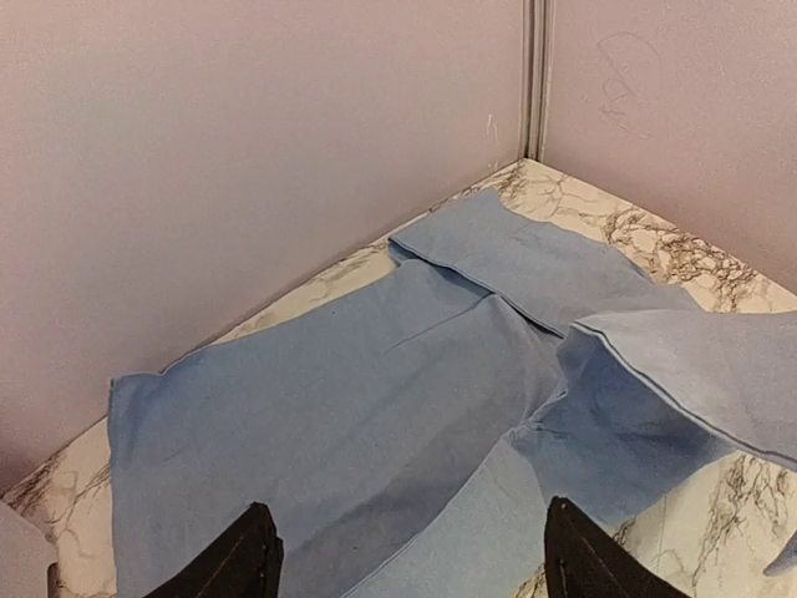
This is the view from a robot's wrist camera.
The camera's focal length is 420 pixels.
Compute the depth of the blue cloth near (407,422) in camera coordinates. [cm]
35.6
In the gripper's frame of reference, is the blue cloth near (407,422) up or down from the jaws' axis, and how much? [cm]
down by 15.2
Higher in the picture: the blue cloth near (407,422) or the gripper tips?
the blue cloth near (407,422)
